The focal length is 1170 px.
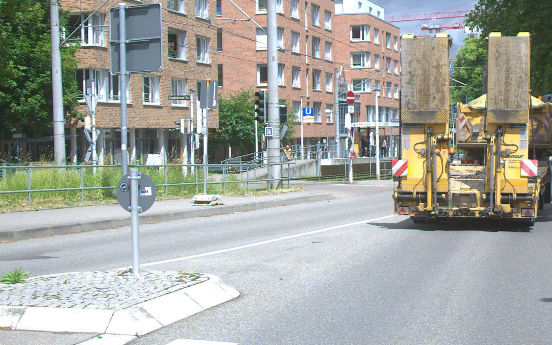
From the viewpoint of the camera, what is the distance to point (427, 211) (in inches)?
811

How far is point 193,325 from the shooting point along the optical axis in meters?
9.85

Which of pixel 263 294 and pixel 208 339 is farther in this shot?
pixel 263 294

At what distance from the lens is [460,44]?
2032 centimetres

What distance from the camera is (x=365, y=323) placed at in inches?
401

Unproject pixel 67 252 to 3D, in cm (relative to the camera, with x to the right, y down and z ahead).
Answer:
(-294, 113, 1662)

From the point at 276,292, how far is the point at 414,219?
1238cm

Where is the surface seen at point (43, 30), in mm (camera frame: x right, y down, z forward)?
(-10525, -6395, 53189)

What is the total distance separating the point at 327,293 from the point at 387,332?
2469 millimetres

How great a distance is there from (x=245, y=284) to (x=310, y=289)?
2.59ft

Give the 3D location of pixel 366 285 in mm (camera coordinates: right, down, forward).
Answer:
(1016, 1252, 13094)

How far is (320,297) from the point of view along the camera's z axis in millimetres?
11820

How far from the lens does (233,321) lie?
33.6 ft

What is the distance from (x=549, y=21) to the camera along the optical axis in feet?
158

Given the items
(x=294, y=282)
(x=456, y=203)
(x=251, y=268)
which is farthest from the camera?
(x=456, y=203)

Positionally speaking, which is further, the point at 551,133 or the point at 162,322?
the point at 551,133

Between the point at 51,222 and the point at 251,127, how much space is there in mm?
56788

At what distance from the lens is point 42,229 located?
736 inches

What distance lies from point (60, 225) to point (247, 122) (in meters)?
57.3

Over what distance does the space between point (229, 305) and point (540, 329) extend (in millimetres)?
2868

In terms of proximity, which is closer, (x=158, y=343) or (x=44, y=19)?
(x=158, y=343)

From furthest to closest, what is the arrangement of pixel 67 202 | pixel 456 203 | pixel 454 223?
pixel 67 202, pixel 454 223, pixel 456 203

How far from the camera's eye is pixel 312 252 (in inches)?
669
